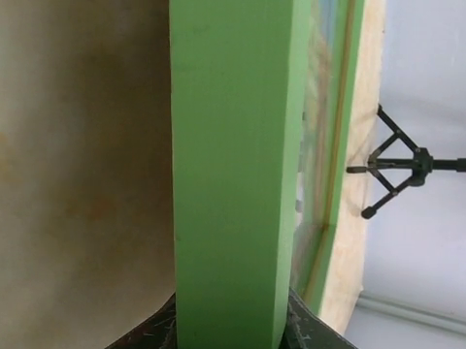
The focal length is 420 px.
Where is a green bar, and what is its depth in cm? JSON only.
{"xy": [238, 30], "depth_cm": 6.8}
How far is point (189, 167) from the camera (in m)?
0.075
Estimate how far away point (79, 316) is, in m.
0.153
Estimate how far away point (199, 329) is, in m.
0.087
